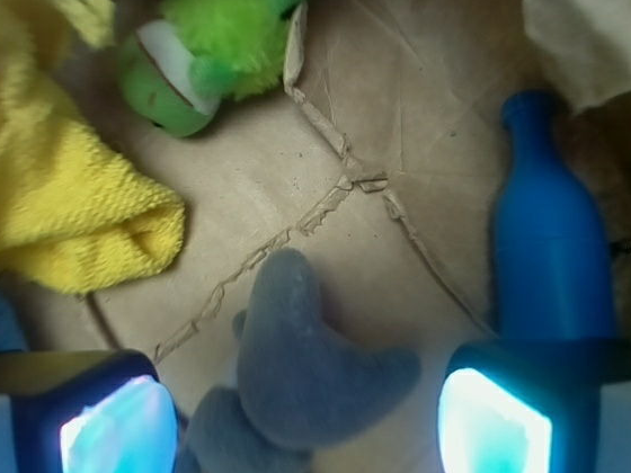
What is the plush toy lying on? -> It is lying on a creased brown paper or cardboard surface.
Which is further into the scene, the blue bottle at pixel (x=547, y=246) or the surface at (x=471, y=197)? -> The surface at (x=471, y=197)
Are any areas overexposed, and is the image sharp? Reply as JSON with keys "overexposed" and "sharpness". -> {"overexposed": true, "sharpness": "somewhat soft"}
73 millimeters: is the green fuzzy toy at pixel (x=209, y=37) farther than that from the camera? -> Yes
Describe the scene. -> A gripper with two brightly glowing tips is above a creased brown paper or cardboard surface. A grey plush toy lies near the middle, with a blue bottle to the right and a yellow cloth to the left. A fuzzy green toy is near the top.
